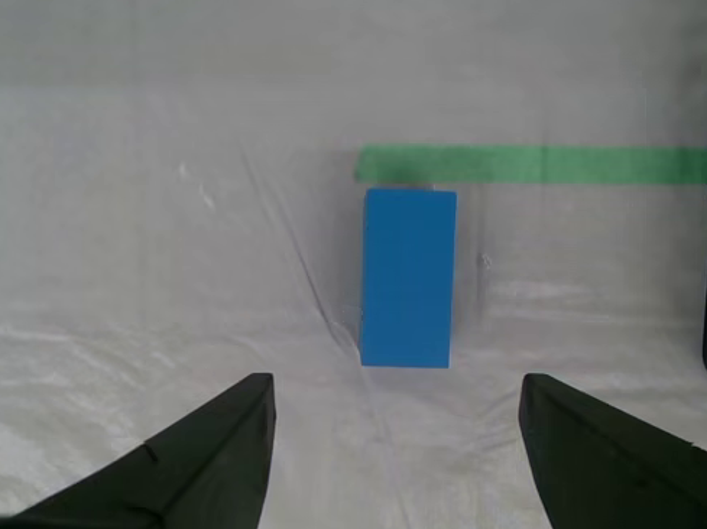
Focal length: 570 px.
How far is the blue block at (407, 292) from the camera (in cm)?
25.6
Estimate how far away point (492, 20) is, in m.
0.271
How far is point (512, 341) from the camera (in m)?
0.293
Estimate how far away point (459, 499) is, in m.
0.300
